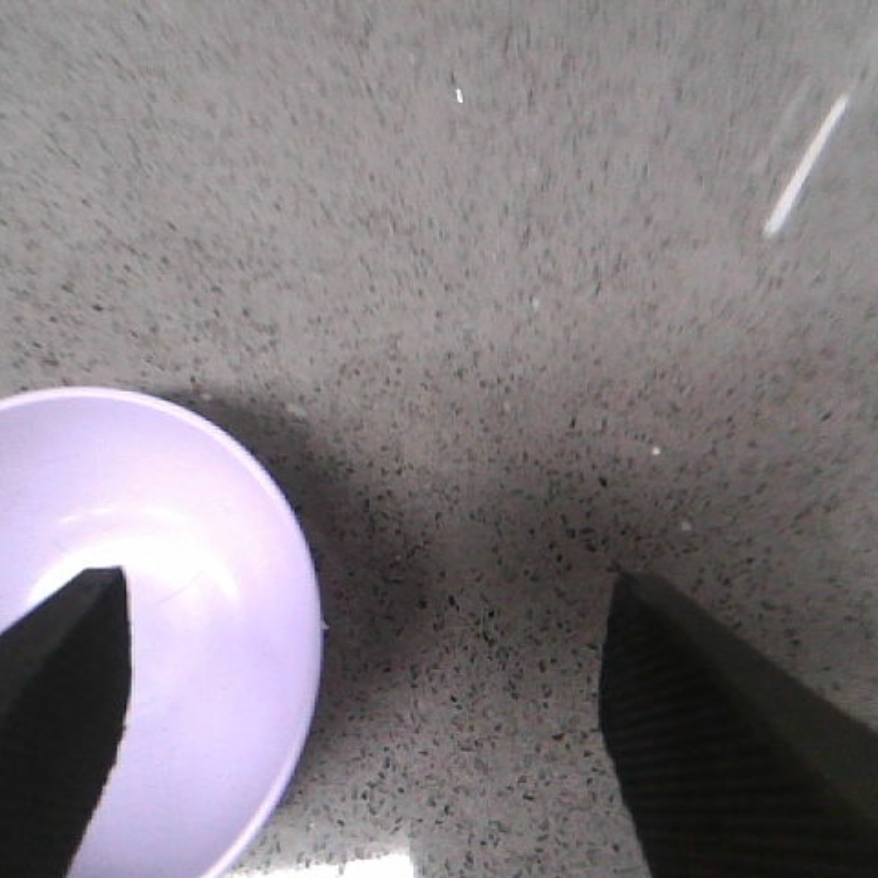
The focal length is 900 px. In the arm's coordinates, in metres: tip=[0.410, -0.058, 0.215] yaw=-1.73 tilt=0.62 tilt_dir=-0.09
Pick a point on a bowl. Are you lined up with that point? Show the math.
Bowl: pixel (42, 485)
Spot straight below the gripper: (384, 632)
Gap right in the image ≈ -0.096 m
Gap up in the image ≈ 0.039 m
Image right, in the arm's axes = (cos(yaw), sin(yaw)) = (cos(-1.73), sin(-1.73)) = (-0.159, -0.987)
Image up, in the arm's axes = (-sin(yaw), cos(yaw)) = (0.987, -0.159)
Move = gap right × image right + gap up × image up = -0.096 × (-0.159, -0.987) + 0.039 × (0.987, -0.159) = (0.054, 0.089) m
Target = tip + move = (0.410, -0.058) + (0.054, 0.089) = (0.464, 0.031) m
Length of the move = √(0.054² + 0.089²) = 0.104 m
Lined up (within 0.02 m)? 0.104 ≥ 0.02, so no
